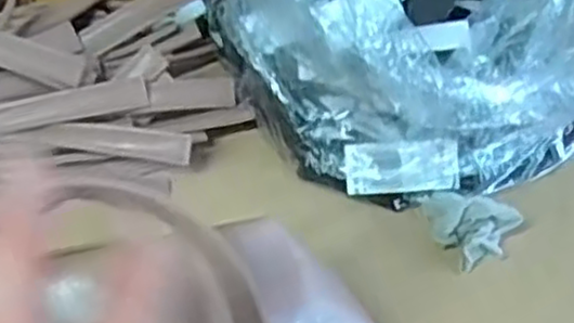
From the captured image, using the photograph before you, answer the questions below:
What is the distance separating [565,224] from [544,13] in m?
0.14

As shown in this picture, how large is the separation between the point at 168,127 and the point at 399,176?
0.16 metres

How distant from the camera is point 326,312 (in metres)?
0.38

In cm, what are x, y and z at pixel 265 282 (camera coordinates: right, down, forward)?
(-0.9, 5.6, 36.7)

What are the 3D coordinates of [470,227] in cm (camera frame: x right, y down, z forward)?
(10.9, 3.9, 45.5)

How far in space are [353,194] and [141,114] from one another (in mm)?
148

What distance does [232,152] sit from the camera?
534mm

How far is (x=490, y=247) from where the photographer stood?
1.483ft

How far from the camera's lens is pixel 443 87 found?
418 millimetres

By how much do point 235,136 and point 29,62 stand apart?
0.439 ft

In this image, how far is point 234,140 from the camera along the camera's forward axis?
539 mm

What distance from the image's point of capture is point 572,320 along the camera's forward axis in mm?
443

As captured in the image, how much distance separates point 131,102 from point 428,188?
19.7 cm

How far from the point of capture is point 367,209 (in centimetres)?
49.3

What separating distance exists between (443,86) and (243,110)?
0.546ft

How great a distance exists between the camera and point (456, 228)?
45.7cm

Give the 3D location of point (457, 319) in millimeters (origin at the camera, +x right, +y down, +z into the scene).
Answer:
(99, 92, 445)

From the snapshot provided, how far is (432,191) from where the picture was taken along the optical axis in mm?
485
